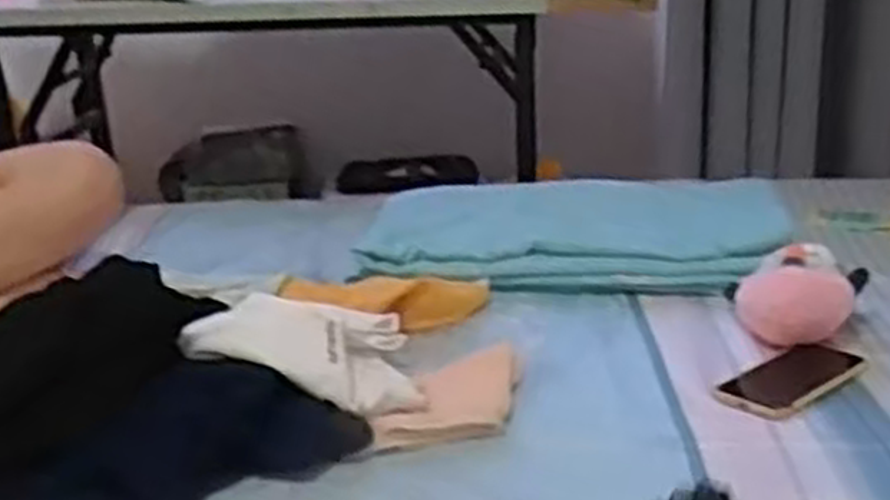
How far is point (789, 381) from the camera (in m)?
1.02
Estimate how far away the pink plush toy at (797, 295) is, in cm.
111.7
